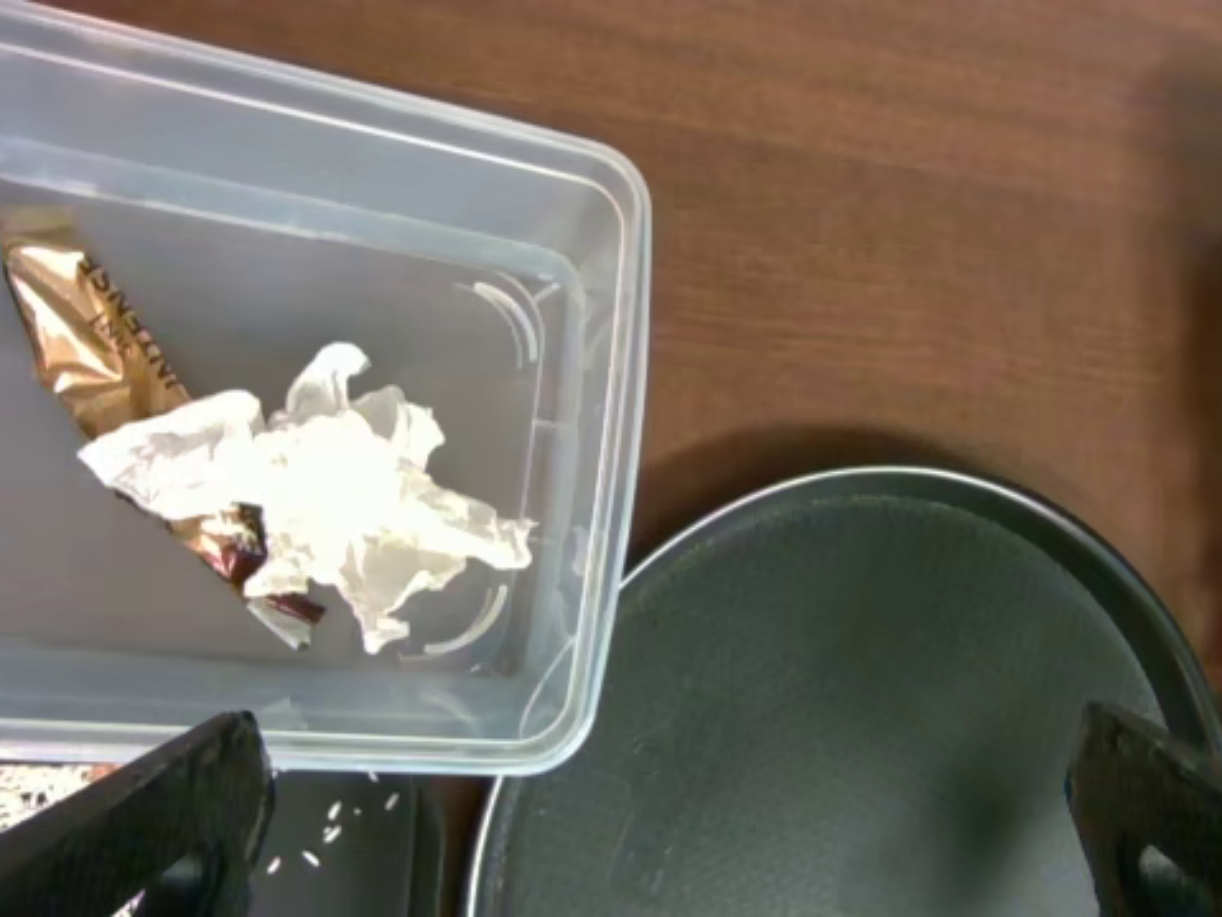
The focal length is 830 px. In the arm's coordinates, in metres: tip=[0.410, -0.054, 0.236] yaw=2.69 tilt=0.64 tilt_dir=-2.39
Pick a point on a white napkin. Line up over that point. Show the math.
White napkin: pixel (378, 533)
Going straight down, the gripper lands at: (514, 624)
Error right in the picture ≈ -0.049 m
Error up in the picture ≈ 0.033 m
Picture right, in the arm's axes = (cos(yaw), sin(yaw)) = (cos(2.69), sin(2.69)) = (-0.900, 0.436)
Picture up, in the arm's axes = (-sin(yaw), cos(yaw)) = (-0.436, -0.900)
Move = error right × picture right + error up × picture up = -0.049 × (-0.900, 0.436) + 0.033 × (-0.436, -0.900) = (0.030, -0.051) m
Target = tip + move = (0.410, -0.054) + (0.030, -0.051) = (0.440, -0.105) m
Length of the move = √(0.030² + (-0.051)²) = 0.059 m
Lined up to begin with (within 0.02 m)? 0.059 ≥ 0.02, so no
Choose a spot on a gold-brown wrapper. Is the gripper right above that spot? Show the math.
Gold-brown wrapper: pixel (105, 370)
Going straight down, the gripper lands at: (514, 624)
Error right in the picture ≈ -0.143 m
Error up in the picture ≈ 0.086 m
Picture right, in the arm's axes = (cos(yaw), sin(yaw)) = (cos(2.69), sin(2.69)) = (-0.900, 0.436)
Picture up, in the arm's axes = (-sin(yaw), cos(yaw)) = (-0.436, -0.900)
Move = error right × picture right + error up × picture up = -0.143 × (-0.900, 0.436) + 0.086 × (-0.436, -0.900) = (0.091, -0.140) m
Target = tip + move = (0.410, -0.054) + (0.091, -0.140) = (0.501, -0.194) m
Length of the move = √(0.091² + (-0.140)²) = 0.167 m
Lined up (within 0.02 m)? 0.167 ≥ 0.02, so no
